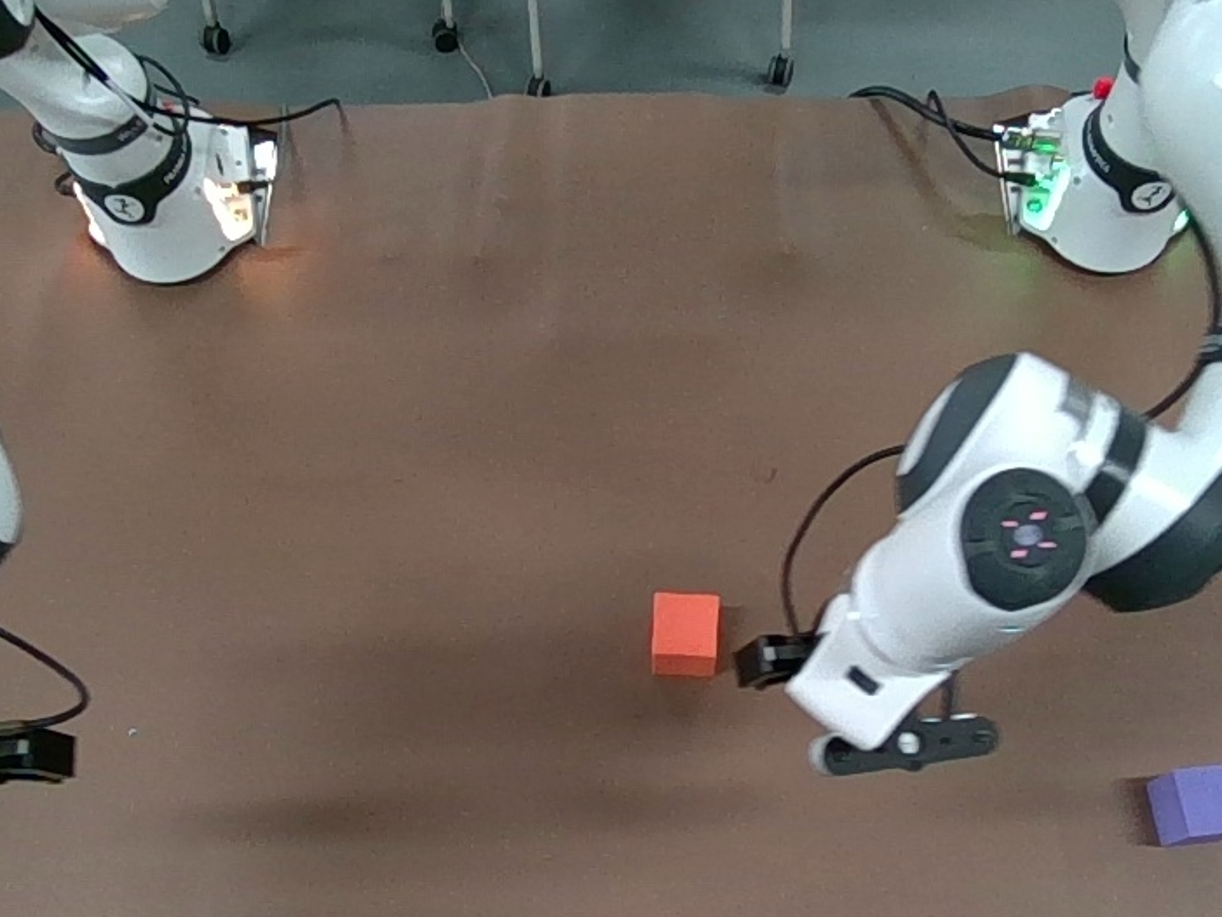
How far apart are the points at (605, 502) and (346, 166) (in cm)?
53.8
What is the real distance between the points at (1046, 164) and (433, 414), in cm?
72.8
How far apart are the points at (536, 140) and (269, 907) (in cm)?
90.4
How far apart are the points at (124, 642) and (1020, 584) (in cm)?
90.9
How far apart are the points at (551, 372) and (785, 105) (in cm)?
45.1
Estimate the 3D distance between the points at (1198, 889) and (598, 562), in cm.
63.8
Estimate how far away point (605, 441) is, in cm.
121.5
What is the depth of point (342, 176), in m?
1.343
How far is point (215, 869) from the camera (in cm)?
106.0
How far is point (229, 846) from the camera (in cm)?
106.7
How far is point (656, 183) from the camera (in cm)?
132.1
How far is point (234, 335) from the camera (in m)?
1.275
